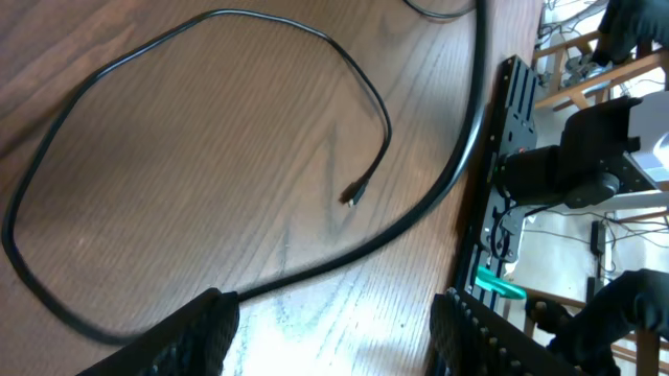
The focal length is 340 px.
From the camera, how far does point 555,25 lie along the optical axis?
7.275 feet

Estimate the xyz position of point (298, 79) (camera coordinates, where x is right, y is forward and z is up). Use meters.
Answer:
(-0.037, 0.329, 0.105)

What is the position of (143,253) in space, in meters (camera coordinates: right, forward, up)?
(-0.139, 0.242, -0.047)

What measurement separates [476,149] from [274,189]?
0.932 ft

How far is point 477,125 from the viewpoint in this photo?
0.42m

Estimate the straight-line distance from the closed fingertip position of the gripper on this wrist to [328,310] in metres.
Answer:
0.23

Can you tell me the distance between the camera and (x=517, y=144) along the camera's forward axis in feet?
1.48

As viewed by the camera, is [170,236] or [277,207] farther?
[277,207]

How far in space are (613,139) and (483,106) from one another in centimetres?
18.6

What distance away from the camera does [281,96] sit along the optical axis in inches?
12.48

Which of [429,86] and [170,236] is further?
[429,86]

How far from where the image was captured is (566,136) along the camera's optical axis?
0.34 meters

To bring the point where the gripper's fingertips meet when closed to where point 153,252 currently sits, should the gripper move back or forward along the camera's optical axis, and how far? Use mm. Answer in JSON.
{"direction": "forward", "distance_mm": 150}

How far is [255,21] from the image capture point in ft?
1.03

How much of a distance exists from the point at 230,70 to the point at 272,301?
0.661 feet

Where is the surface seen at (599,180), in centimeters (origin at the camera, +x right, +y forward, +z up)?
(24.4, 31.2, 0.8)

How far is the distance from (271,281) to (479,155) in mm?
315

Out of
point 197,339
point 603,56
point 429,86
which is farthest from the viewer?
point 603,56

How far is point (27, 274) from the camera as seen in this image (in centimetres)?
20.9

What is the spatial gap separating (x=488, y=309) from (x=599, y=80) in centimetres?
193.9

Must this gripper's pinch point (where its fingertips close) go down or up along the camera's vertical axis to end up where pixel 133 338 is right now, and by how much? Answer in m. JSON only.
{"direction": "down", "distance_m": 0.070}

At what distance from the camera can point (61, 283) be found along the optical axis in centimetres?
21.6

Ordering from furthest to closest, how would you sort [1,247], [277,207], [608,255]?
[608,255] > [277,207] > [1,247]

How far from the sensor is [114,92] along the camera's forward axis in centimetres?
24.8

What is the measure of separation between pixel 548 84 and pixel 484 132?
1.82 meters

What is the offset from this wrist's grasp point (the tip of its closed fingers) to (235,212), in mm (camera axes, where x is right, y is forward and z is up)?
(-82, 184, 14)

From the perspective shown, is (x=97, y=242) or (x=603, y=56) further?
(x=603, y=56)
